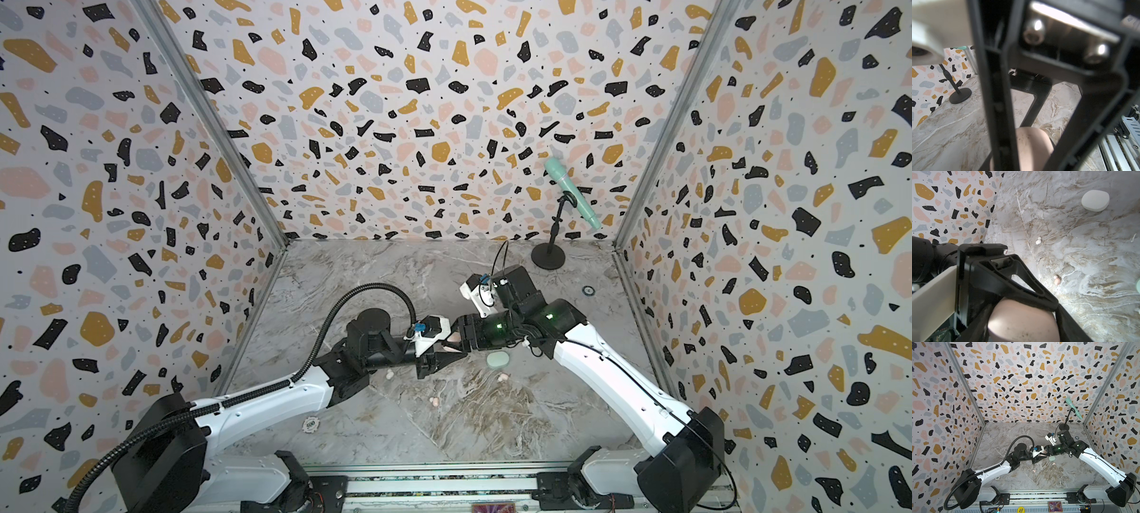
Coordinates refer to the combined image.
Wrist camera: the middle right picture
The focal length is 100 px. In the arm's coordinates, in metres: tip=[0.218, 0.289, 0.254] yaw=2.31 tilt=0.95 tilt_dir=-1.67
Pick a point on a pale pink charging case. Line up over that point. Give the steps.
Pale pink charging case: pixel (1022, 321)
Where the gripper would land: (1022, 309)
Offset right in the picture ≈ 0.013 m
Offset up in the picture ≈ -0.002 m
Picture right, in the arm's axes = (cos(yaw), sin(yaw)) = (cos(2.31), sin(2.31)) = (-0.674, 0.739)
Picture up, in the arm's axes = (-sin(yaw), cos(yaw)) = (-0.739, -0.674)
Move = offset right × picture right + offset up × picture up = 0.013 × (-0.674, 0.739) + (-0.002) × (-0.739, -0.674) = (-0.007, 0.011) m
New position = tip + move = (0.218, 0.289) + (-0.007, 0.011) = (0.211, 0.300) m
Distance to move = √((-0.007)² + 0.011²) = 0.013 m
Lined up to begin with (within 0.02 m)? 0.013 < 0.02, so yes
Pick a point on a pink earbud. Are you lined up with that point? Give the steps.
Pink earbud: pixel (1057, 280)
Where the gripper would land: (1022, 309)
Offset right in the picture ≈ -0.064 m, after correcting for the viewing angle (in raw pixels, the point is right of the landing spot)
Offset up in the picture ≈ 0.008 m
Picture right, in the arm's axes = (cos(yaw), sin(yaw)) = (cos(2.31), sin(2.31)) = (-0.674, 0.739)
Picture up, in the arm's axes = (-sin(yaw), cos(yaw)) = (-0.739, -0.674)
Move = offset right × picture right + offset up × picture up = -0.064 × (-0.674, 0.739) + 0.008 × (-0.739, -0.674) = (0.037, -0.053) m
New position = tip + move = (0.218, 0.289) + (0.037, -0.053) = (0.255, 0.236) m
Distance to move = √(0.037² + (-0.053)²) = 0.065 m
Lined up (within 0.02 m)? 0.065 ≥ 0.02, so no
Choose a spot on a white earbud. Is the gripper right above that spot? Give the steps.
White earbud: pixel (1038, 241)
Where the gripper would land: (1022, 309)
Offset right in the picture ≈ -0.122 m, after correcting for the viewing angle (in raw pixels, the point is right of the landing spot)
Offset up in the picture ≈ 0.134 m
Picture right, in the arm's axes = (cos(yaw), sin(yaw)) = (cos(2.31), sin(2.31)) = (-0.674, 0.739)
Picture up, in the arm's axes = (-sin(yaw), cos(yaw)) = (-0.739, -0.674)
Move = offset right × picture right + offset up × picture up = -0.122 × (-0.674, 0.739) + 0.134 × (-0.739, -0.674) = (-0.017, -0.180) m
New position = tip + move = (0.218, 0.289) + (-0.017, -0.180) = (0.201, 0.109) m
Distance to move = √((-0.017)² + (-0.180)²) = 0.181 m
Lined up (within 0.02 m)? 0.181 ≥ 0.02, so no
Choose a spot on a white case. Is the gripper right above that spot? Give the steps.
White case: pixel (1095, 200)
Where the gripper would land: (1022, 309)
Offset right in the picture ≈ 0.054 m
Offset up in the picture ≈ 0.194 m
Picture right, in the arm's axes = (cos(yaw), sin(yaw)) = (cos(2.31), sin(2.31)) = (-0.674, 0.739)
Picture up, in the arm's axes = (-sin(yaw), cos(yaw)) = (-0.739, -0.674)
Move = offset right × picture right + offset up × picture up = 0.054 × (-0.674, 0.739) + 0.194 × (-0.739, -0.674) = (-0.180, -0.091) m
New position = tip + move = (0.218, 0.289) + (-0.180, -0.091) = (0.038, 0.198) m
Distance to move = √((-0.180)² + (-0.091)²) = 0.202 m
Lined up (within 0.02 m)? 0.202 ≥ 0.02, so no
